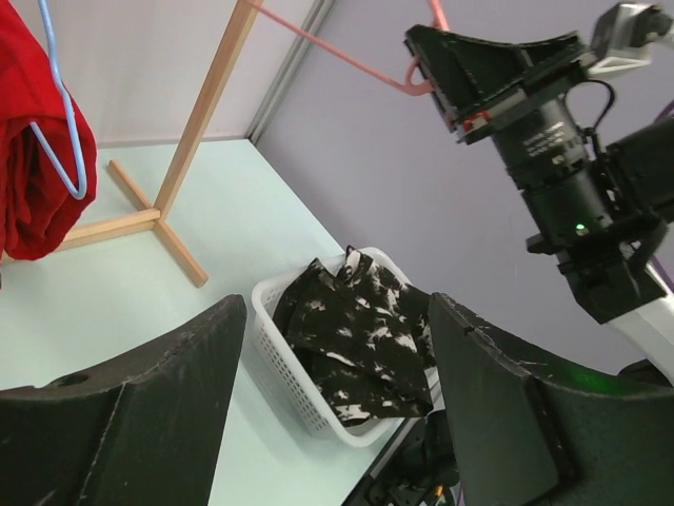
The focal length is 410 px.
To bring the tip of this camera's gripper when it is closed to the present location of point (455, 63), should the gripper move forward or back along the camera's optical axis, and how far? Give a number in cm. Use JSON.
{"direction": "forward", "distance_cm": 16.0}

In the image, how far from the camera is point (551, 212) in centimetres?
32.2

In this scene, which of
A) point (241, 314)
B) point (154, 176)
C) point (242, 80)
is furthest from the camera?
point (242, 80)

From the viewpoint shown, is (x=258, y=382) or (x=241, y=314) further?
(x=258, y=382)

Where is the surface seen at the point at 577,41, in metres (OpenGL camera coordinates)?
(0.165, 0.150, -0.284)

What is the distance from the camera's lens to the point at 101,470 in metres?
0.064

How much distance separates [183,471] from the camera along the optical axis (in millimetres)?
92

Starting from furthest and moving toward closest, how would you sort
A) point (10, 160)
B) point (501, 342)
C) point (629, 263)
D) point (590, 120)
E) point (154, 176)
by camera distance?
point (154, 176), point (590, 120), point (629, 263), point (10, 160), point (501, 342)

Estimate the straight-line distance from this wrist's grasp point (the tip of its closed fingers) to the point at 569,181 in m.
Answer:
0.248

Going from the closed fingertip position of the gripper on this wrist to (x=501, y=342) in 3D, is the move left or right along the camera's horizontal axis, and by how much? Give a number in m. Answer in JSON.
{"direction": "right", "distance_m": 0.040}

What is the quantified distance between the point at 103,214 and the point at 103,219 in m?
0.011

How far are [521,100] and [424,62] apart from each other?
0.257 feet

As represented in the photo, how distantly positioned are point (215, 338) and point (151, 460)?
4.1cm

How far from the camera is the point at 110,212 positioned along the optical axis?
0.644 m

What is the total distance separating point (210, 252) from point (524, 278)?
1.896 ft

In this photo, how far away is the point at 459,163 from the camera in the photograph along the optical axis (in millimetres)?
784

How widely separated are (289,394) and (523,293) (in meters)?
0.479

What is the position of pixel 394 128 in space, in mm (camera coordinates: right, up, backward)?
(109, 262, -839)

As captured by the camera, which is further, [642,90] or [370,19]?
[370,19]

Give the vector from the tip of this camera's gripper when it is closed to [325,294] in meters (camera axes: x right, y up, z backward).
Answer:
(-0.022, -0.044, -0.519)

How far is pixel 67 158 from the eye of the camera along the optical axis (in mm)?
292

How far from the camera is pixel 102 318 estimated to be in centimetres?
53.4

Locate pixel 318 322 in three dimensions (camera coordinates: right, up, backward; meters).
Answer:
(-0.034, -0.099, -0.623)

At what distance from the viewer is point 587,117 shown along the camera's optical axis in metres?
0.655

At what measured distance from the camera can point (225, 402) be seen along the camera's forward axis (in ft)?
0.420

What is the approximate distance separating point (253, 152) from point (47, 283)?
562 millimetres

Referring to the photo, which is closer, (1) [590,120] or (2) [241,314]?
(2) [241,314]
